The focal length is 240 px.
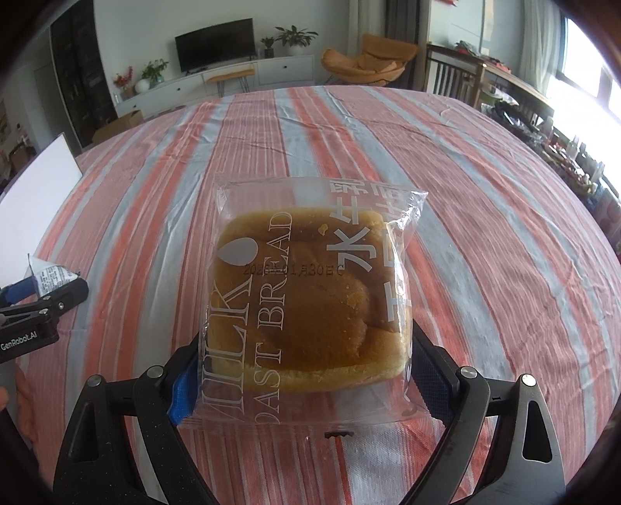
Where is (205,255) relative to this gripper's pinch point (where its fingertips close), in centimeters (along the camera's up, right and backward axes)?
(3.8, -7.1, -2.4)

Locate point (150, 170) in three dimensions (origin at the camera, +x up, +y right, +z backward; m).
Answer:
(0.109, -0.196, -0.237)

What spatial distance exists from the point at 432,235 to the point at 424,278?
4.1cm

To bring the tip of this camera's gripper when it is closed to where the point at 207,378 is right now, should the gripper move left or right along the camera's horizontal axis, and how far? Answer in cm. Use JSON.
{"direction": "left", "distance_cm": 3.7}

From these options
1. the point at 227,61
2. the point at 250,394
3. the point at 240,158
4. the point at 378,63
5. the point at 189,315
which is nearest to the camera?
the point at 250,394

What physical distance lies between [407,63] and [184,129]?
2.383 meters

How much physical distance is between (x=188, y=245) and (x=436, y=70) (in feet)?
7.842

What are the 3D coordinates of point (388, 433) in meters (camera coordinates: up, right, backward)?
(-0.083, 0.038, -0.086)

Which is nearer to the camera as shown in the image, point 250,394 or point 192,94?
point 250,394

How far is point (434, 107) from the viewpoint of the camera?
1.213ft

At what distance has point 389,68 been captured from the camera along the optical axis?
4.218 ft

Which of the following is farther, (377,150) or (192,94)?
(192,94)

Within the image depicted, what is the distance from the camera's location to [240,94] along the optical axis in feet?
1.360

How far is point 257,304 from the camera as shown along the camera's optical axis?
0.081 meters

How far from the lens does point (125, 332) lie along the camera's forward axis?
0.117 meters

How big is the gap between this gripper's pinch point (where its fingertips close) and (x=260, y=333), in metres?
0.056

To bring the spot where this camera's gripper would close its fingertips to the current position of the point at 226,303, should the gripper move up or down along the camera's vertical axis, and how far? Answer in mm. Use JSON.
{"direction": "up", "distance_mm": 20}

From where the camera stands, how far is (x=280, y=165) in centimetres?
21.7

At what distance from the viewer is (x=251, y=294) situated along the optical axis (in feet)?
0.272

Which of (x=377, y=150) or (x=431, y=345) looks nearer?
(x=431, y=345)

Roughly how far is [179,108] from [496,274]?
9.160ft

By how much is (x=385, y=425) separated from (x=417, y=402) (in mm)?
19

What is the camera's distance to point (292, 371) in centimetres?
7.2

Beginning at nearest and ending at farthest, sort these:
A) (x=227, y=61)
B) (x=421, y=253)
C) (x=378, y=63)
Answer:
(x=421, y=253), (x=378, y=63), (x=227, y=61)

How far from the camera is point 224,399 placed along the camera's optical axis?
2.75 inches

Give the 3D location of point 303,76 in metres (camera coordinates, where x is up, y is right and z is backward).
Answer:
(1.910, -0.045, -2.001)

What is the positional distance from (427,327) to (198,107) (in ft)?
1.754
